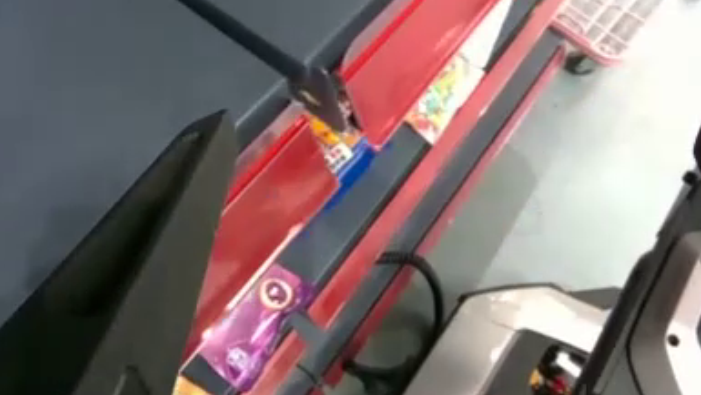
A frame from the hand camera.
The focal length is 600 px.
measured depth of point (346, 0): 21.9 cm
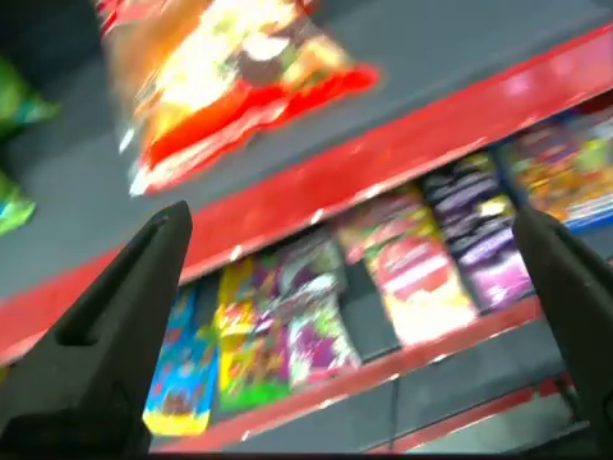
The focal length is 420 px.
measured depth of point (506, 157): 65.7 cm
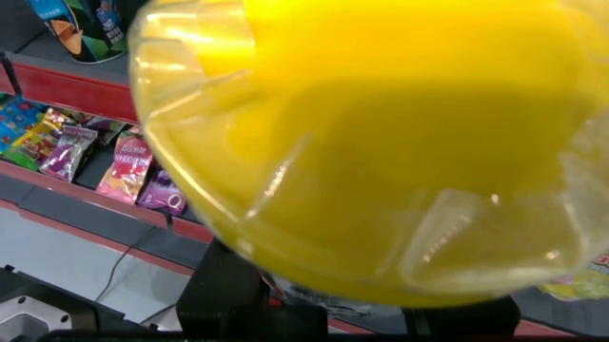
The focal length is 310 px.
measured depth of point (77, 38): 29.7 cm
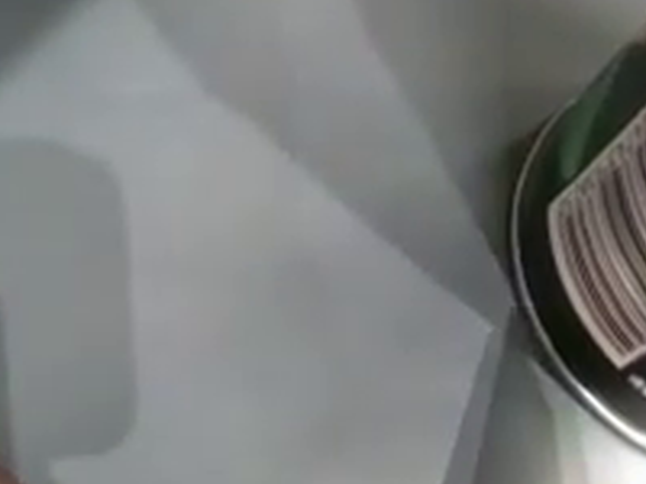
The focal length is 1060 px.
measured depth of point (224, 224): 16.1 cm
